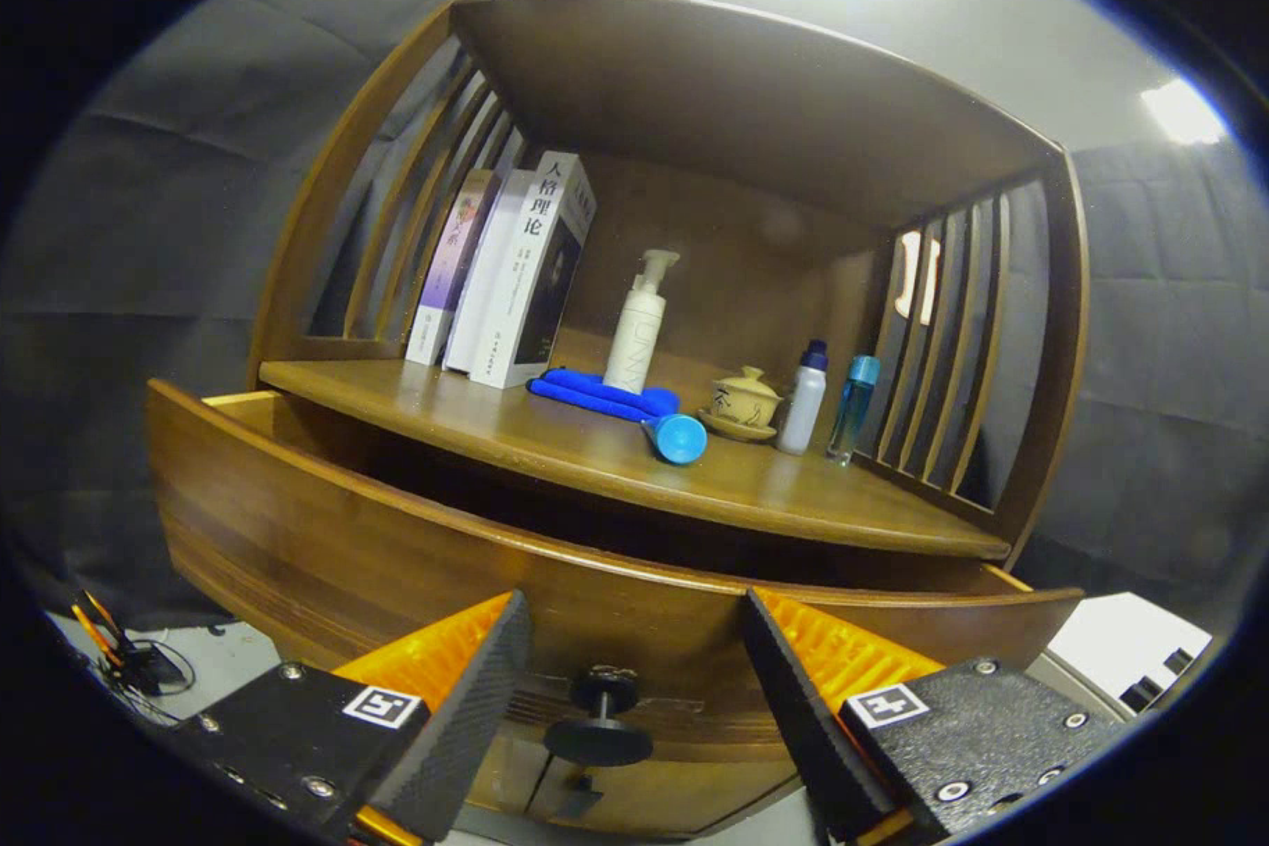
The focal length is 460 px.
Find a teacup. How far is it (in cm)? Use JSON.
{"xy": [742, 404], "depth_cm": 45.6}
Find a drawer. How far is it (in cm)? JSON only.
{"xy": [387, 557], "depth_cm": 14.3}
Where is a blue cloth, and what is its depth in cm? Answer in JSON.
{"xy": [601, 393], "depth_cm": 42.4}
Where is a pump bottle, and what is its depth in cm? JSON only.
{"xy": [640, 324], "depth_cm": 46.0}
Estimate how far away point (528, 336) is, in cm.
43.6
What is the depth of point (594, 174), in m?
0.54
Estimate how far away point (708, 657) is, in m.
0.15
